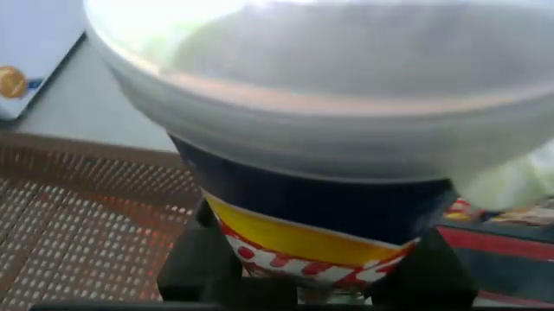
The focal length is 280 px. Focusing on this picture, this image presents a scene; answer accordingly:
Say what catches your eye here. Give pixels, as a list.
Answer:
- can (329, 207)

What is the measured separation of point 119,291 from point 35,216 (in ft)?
0.490

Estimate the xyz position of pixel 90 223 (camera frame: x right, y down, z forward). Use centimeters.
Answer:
(-21.9, 7.5, 32.9)

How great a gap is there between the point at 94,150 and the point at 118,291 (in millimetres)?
150

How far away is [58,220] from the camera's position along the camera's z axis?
1.086ft

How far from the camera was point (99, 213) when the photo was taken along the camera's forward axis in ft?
1.093

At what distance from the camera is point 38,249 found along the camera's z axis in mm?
316

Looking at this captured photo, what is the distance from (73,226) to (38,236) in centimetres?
3.8

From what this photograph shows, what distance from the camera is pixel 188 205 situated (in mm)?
323

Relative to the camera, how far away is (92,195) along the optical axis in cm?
34.3

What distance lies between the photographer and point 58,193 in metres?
0.346

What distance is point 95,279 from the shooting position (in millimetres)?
299

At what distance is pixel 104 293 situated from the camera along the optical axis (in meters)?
0.292

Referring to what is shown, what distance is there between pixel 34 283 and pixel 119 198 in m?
0.119

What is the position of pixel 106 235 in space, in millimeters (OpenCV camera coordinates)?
(-194, 87, 321)
